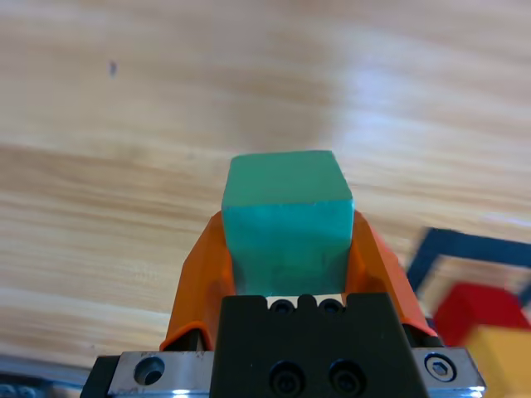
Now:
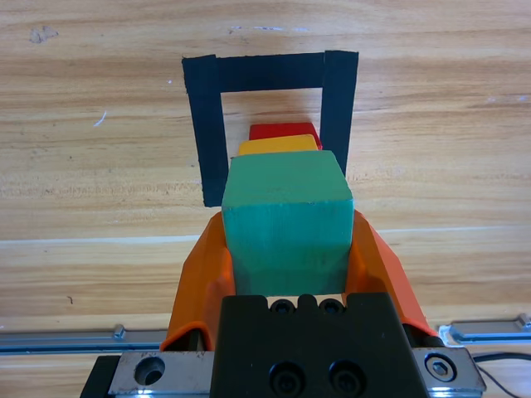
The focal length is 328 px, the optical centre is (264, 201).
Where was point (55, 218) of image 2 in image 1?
hidden
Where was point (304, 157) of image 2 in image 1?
moved
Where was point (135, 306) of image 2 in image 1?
hidden
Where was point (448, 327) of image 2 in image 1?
out of view
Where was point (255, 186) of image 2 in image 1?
moved
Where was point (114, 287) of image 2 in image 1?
hidden
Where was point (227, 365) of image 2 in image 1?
on the gripper
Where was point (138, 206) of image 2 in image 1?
hidden
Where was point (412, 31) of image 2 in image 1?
out of view
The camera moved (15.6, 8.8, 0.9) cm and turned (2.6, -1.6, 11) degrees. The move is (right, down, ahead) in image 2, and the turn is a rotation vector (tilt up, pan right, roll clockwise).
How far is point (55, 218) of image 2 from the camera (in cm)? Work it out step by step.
Same point in image 1: hidden, so can't triangulate
Depth by eye ≈ 24.8 cm
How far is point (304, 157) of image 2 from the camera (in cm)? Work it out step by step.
Same point in image 1: it moved, so can't triangulate
Depth by eye ≈ 12.7 cm
